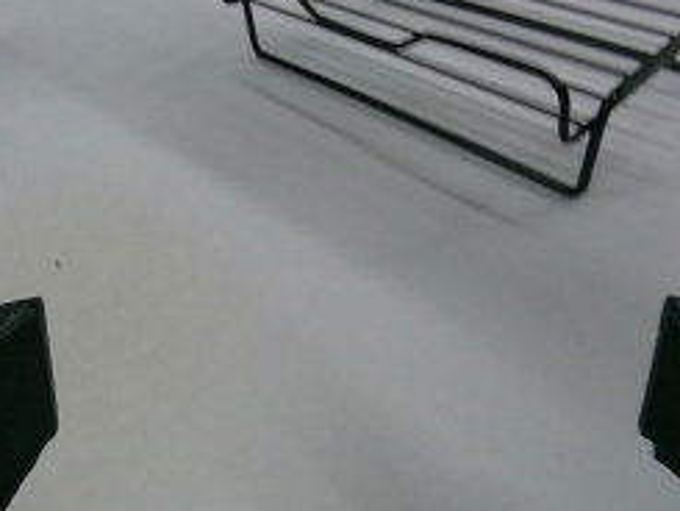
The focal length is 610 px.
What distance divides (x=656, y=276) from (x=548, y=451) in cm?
7.9

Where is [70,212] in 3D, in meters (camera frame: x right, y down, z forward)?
(-0.119, -0.019, 0.257)

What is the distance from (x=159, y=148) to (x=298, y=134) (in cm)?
6.7

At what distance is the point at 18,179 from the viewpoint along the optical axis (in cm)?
27.8

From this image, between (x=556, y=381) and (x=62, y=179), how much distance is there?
8.97 inches

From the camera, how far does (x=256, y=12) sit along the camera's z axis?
0.383m

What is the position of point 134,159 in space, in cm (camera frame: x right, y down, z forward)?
(-9.8, -4.6, 28.1)

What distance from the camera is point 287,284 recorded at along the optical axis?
218 mm

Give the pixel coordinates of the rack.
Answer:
[495,40]

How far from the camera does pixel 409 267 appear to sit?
0.219m

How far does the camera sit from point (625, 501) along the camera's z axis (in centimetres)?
15.7

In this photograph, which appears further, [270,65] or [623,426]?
[270,65]

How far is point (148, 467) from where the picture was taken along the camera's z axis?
0.560ft

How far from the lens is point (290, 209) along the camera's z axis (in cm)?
24.7

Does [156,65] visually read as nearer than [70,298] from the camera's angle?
No

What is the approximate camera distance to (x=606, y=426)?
0.564 feet

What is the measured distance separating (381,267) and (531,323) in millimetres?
54

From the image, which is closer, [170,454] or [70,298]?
[170,454]
